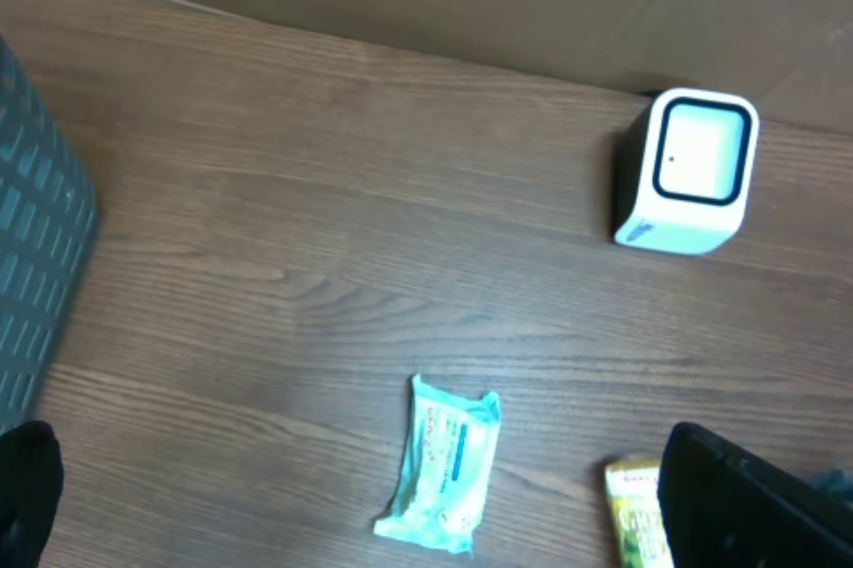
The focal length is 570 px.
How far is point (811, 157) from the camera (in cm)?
55.3
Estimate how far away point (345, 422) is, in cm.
47.7
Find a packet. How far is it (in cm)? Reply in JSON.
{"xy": [431, 521], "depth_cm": 42.9}
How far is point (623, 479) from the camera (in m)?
0.447
